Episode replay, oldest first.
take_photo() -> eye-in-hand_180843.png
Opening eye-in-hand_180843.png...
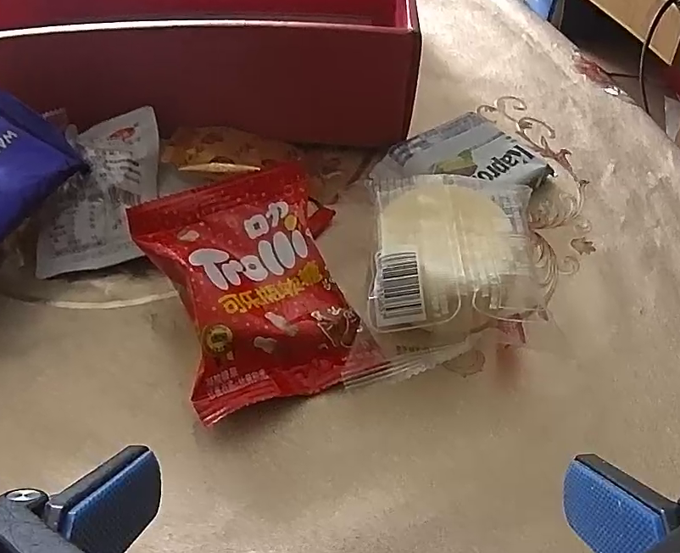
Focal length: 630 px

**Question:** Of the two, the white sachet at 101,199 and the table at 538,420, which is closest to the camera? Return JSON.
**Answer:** {"result": "table"}

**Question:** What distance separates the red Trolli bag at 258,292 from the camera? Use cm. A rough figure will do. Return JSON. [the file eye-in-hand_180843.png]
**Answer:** {"result_cm": 23}

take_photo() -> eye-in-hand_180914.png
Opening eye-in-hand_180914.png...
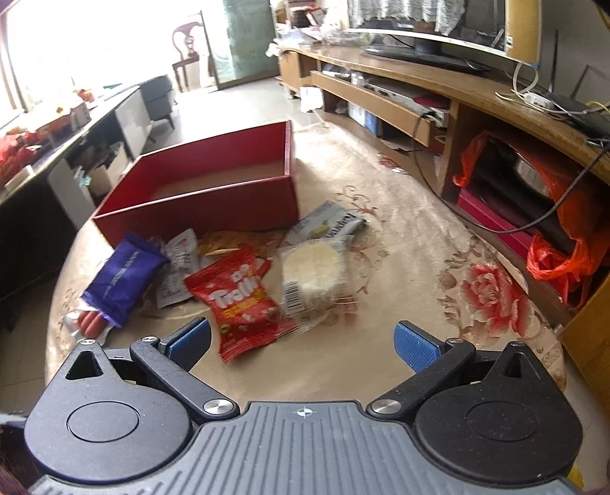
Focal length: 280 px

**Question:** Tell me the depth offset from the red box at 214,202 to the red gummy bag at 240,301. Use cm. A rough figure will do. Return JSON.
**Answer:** {"result_cm": -4}

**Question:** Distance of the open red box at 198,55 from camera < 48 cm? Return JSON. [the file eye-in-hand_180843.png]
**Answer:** {"result": true}

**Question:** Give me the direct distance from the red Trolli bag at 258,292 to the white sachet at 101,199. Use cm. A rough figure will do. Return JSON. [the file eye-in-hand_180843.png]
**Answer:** {"result_cm": 9}

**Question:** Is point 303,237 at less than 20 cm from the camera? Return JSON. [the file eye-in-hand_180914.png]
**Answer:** {"result": false}

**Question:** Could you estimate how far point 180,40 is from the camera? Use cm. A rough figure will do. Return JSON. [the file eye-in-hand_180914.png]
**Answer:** {"result_cm": 249}

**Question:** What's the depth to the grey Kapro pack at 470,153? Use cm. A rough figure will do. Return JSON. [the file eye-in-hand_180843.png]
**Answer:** {"result_cm": 30}

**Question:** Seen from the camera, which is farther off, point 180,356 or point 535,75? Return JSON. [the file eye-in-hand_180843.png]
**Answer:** {"result": "point 535,75"}

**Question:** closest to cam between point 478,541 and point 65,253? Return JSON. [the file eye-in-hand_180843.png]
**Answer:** {"result": "point 478,541"}

